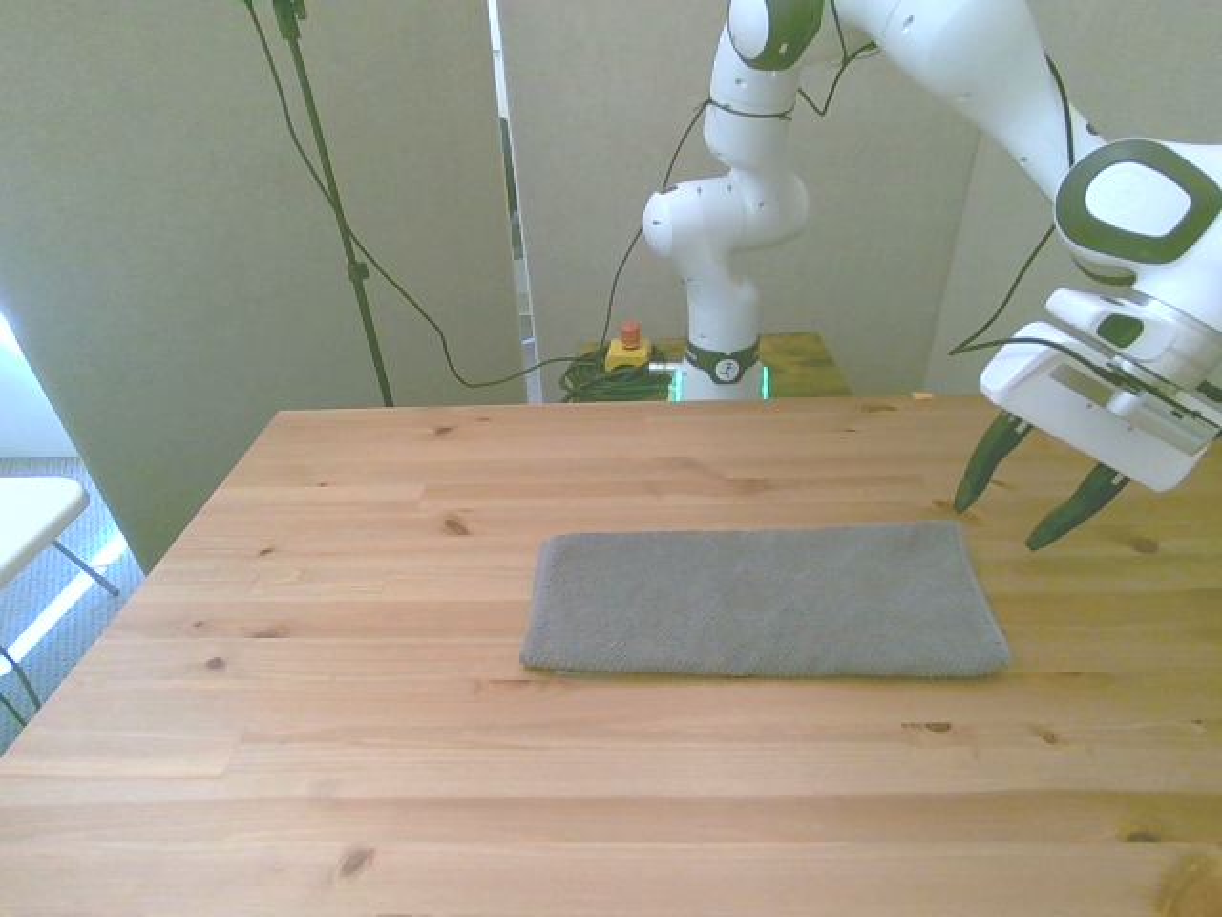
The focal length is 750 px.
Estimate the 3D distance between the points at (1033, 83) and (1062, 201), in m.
0.159
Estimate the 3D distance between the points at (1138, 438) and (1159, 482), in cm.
5.1
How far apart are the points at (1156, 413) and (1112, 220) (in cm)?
16.3
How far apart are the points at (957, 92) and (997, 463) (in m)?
0.344
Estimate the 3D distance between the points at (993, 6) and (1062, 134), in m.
0.140
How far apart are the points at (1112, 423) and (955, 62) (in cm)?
34.2
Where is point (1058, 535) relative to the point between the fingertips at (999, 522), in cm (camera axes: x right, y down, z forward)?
4.9, 1.1, -0.8
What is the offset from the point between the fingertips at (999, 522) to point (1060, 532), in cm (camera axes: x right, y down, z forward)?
5.0, 0.8, -0.9
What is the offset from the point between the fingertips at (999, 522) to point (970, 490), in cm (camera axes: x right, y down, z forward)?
-3.7, -3.0, -2.2
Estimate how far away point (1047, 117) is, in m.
0.696
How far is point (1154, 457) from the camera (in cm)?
62.6
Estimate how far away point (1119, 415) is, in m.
0.610
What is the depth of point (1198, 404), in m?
0.606
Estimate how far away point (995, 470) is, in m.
0.643
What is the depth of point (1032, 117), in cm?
70.1
